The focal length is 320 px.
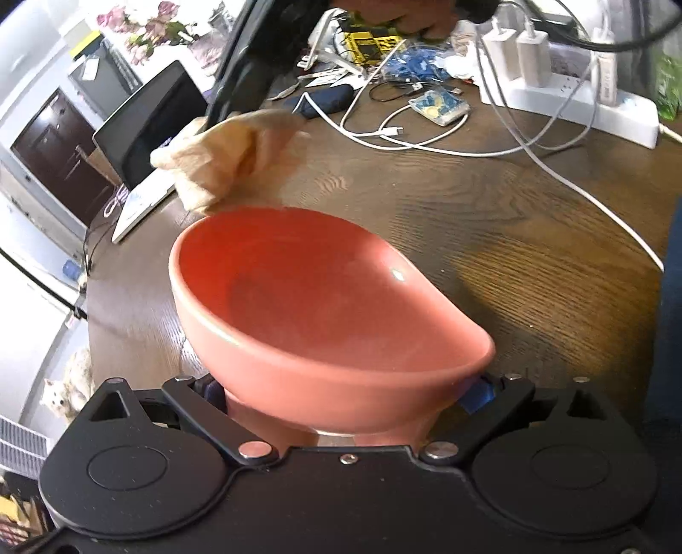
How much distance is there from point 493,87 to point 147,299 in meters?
0.52

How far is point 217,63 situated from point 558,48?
3.027 ft

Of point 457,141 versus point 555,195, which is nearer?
point 555,195

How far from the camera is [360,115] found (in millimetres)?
400

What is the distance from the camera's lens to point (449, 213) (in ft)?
0.82

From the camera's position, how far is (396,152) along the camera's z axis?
0.32 m

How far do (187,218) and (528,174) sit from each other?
1.526 feet

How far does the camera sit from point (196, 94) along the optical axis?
61.2 centimetres

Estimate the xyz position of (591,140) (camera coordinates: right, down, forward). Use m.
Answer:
(0.243, -0.140, 0.224)

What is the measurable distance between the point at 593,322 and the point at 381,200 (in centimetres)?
20.8

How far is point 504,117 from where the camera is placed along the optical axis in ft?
0.94

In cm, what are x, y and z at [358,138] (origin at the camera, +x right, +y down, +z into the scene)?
(1.3, -17.7, 36.7)

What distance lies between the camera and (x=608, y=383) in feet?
0.44

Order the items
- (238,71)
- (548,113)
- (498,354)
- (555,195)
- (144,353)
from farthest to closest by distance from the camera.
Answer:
1. (144,353)
2. (548,113)
3. (555,195)
4. (498,354)
5. (238,71)

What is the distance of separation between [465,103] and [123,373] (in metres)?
0.53

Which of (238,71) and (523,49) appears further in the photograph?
(523,49)

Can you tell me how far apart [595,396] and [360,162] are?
0.32 metres

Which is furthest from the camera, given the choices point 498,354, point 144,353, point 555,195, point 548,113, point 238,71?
point 144,353

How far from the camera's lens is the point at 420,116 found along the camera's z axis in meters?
0.34

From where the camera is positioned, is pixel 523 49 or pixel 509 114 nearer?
pixel 523 49

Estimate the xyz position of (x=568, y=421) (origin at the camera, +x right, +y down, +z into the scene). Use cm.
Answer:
(5.6, 3.6, 6.1)

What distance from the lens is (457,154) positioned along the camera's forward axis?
0.28m

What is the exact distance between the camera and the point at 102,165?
4.315ft
